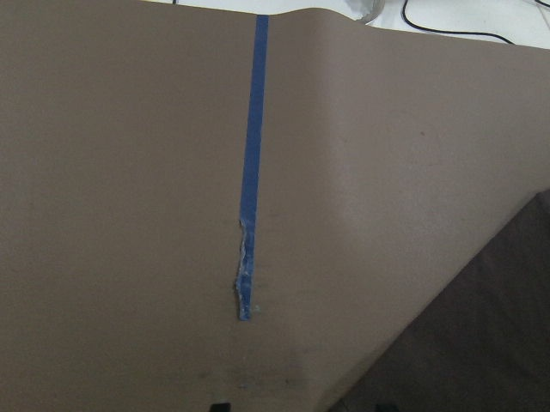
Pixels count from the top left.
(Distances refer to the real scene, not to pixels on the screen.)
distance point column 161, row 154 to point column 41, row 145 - 7.4 cm.
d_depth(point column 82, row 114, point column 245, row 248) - 3.6 cm.
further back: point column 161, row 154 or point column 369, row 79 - Point column 369, row 79.
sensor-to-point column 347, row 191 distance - 25.6 cm.
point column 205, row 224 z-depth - 23.4 cm.
